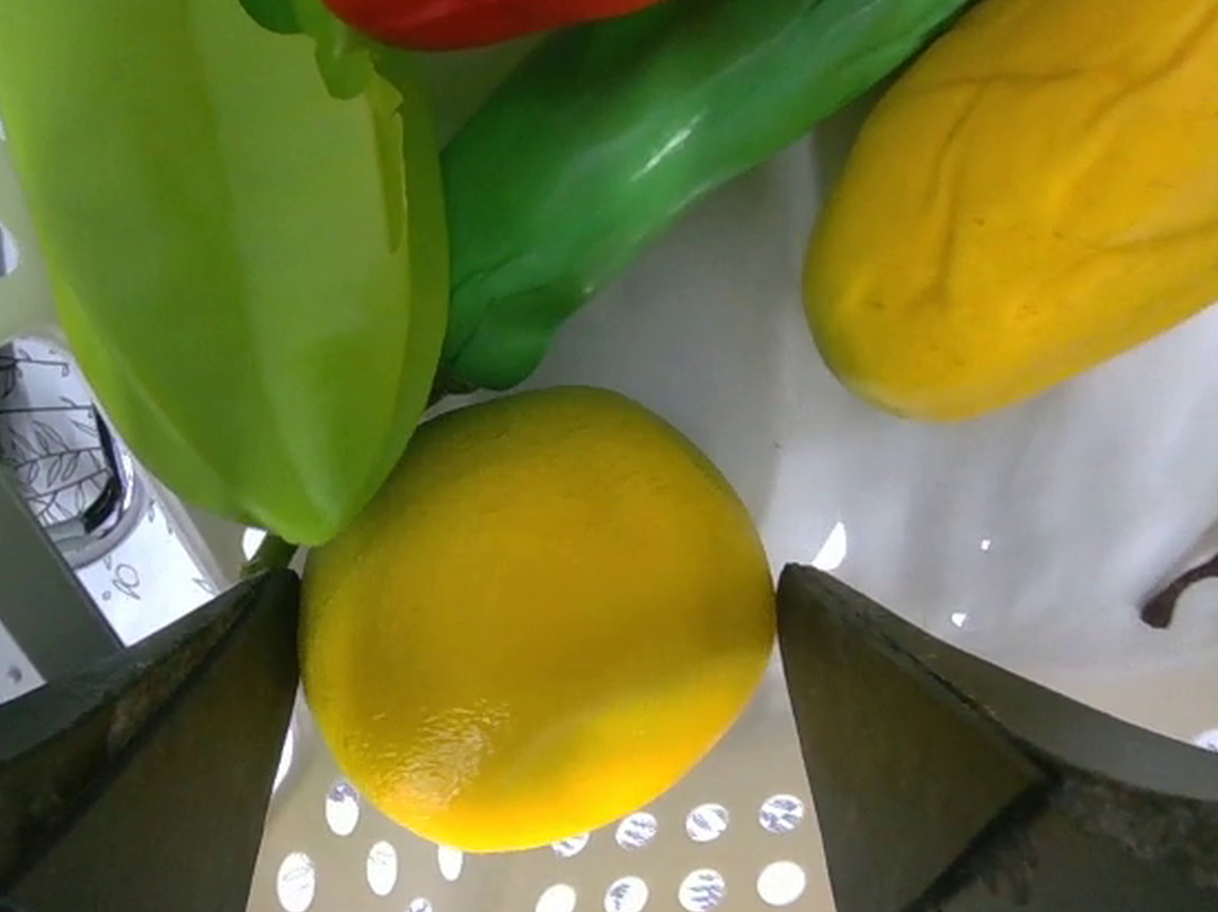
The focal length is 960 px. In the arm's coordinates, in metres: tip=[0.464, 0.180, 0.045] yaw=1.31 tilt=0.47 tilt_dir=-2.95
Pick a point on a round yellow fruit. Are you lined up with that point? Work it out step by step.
Round yellow fruit: pixel (539, 605)
Spot straight below the gripper: (539, 584)
Gap right in the image ≈ 0.005 m
Gap up in the image ≈ 0.010 m (measured parallel to the ground, though from here the point appears below the landing spot)
Image right, in the arm's axes = (cos(yaw), sin(yaw)) = (cos(1.31), sin(1.31)) = (0.258, 0.966)
Image up, in the arm's axes = (-sin(yaw), cos(yaw)) = (-0.966, 0.258)
Move = gap right * image right + gap up * image up = 0.005 * (0.258, 0.966) + 0.010 * (-0.966, 0.258) = (-0.008, 0.007) m
New position = tip + move = (0.464, 0.180) + (-0.008, 0.007) = (0.456, 0.187) m
Length of the move = sqrt((-0.008)^2 + 0.007^2) = 0.011 m
Lined up (within 0.02 m)? 0.011 < 0.02, so yes
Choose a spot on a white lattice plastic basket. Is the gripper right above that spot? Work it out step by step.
White lattice plastic basket: pixel (1008, 523)
Spot straight below the gripper: (539, 584)
Gap right in the image ≈ 0.076 m
Gap up in the image ≈ -0.002 m
Image right, in the arm's axes = (cos(yaw), sin(yaw)) = (cos(1.31), sin(1.31)) = (0.258, 0.966)
Image up, in the arm's axes = (-sin(yaw), cos(yaw)) = (-0.966, 0.258)
Move = gap right * image right + gap up * image up = 0.076 * (0.258, 0.966) + (-0.002) * (-0.966, 0.258) = (0.022, 0.073) m
New position = tip + move = (0.464, 0.180) + (0.022, 0.073) = (0.486, 0.253) m
Length of the move = sqrt(0.022^2 + 0.073^2) = 0.076 m
Lined up (within 0.02 m)? 0.076 >= 0.02, so no
